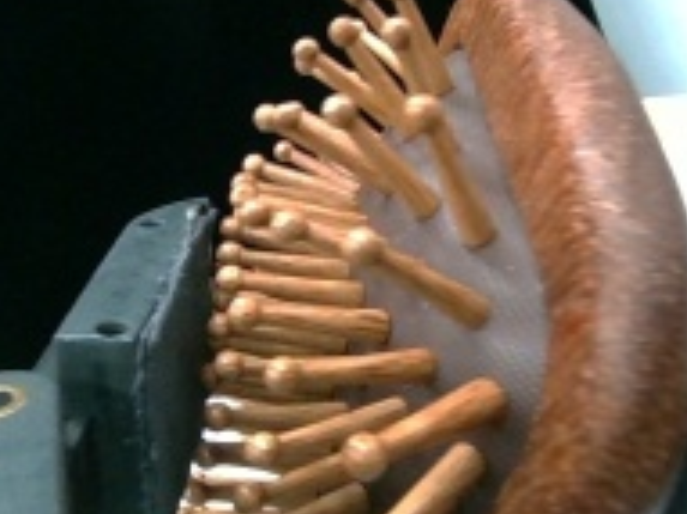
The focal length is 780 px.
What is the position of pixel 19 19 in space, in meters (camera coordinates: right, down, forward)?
(-0.500, -0.367, 1.174)

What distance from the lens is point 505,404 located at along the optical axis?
0.073 metres

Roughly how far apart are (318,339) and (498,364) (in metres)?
0.023

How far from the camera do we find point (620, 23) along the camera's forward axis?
1648 mm

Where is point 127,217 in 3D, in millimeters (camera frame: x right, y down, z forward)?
(-368, -68, 1325)

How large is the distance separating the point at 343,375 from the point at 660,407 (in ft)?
0.115

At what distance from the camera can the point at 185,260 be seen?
90 millimetres

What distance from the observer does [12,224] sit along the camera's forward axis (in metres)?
1.216

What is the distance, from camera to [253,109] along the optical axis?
143.3 centimetres

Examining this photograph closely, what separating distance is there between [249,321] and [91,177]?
49.75 inches

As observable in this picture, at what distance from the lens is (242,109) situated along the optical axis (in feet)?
4.659

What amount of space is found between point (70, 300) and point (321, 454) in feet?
4.223

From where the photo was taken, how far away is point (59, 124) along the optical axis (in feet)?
4.048

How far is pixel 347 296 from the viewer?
9.3 cm

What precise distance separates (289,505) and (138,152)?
1.298 meters

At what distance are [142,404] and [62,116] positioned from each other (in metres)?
1.263

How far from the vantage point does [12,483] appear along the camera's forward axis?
0.061 metres

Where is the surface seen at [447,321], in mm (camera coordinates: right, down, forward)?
(11, 7, 82)
